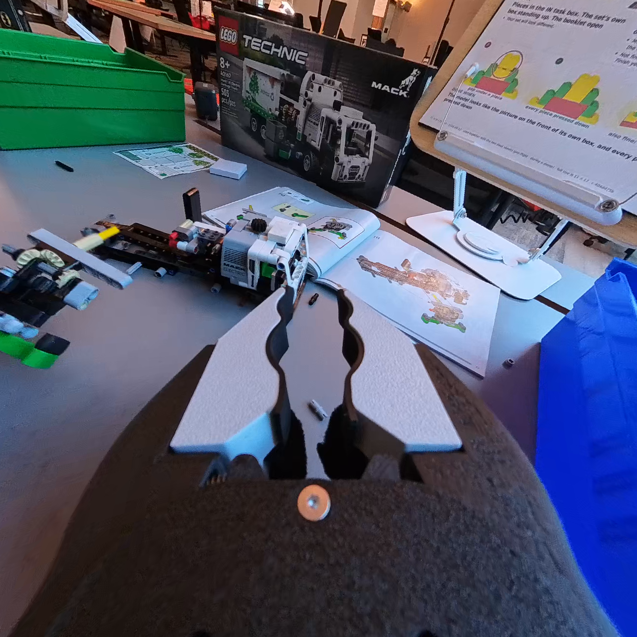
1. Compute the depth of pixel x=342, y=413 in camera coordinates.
About 7.8 in.
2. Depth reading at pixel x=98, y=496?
About 2.1 in.
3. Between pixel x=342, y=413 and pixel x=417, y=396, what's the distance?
About 5.3 in.
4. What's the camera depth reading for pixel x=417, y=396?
About 3.0 in.
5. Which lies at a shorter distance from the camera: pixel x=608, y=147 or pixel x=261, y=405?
Pixel x=261, y=405.
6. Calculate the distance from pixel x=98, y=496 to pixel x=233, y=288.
About 9.0 in.
